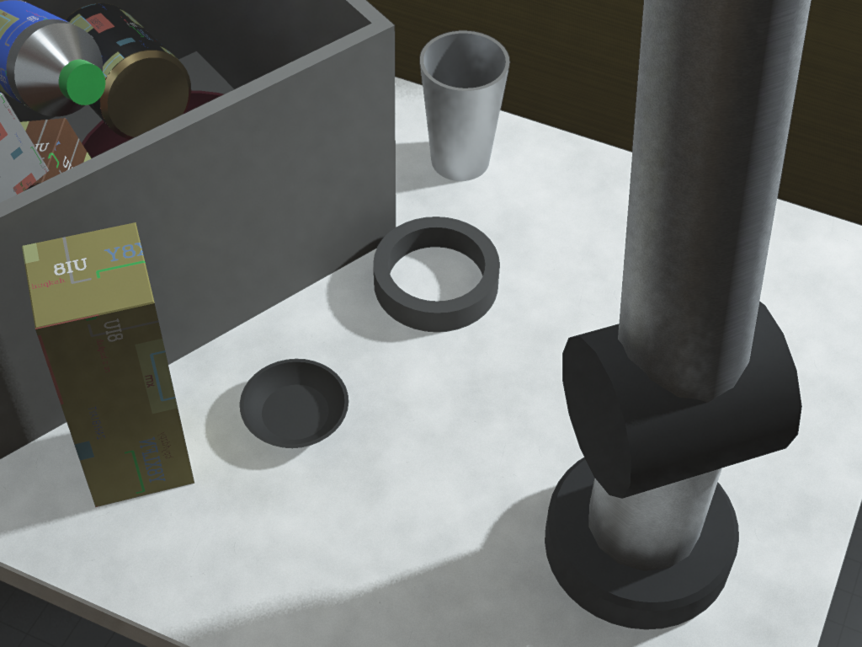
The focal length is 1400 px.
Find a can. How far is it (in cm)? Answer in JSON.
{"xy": [133, 72], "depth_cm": 104.8}
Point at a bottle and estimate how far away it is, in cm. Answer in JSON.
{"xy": [47, 61], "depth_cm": 99.7}
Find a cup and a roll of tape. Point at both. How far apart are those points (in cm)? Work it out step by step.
Cup: pixel (462, 109), depth: about 110.5 cm
Roll of tape: pixel (436, 310), depth: about 106.3 cm
Difference across the image: about 16.0 cm
Depth difference = 110.5 - 106.3 = 4.2 cm
Straight-line distance = sqrt(difference across the image^2 + depth difference^2) = sqrt(16.0^2 + 4.2^2) = 16.5 cm
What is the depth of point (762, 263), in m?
0.727
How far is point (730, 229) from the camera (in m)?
0.690
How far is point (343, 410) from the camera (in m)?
1.014
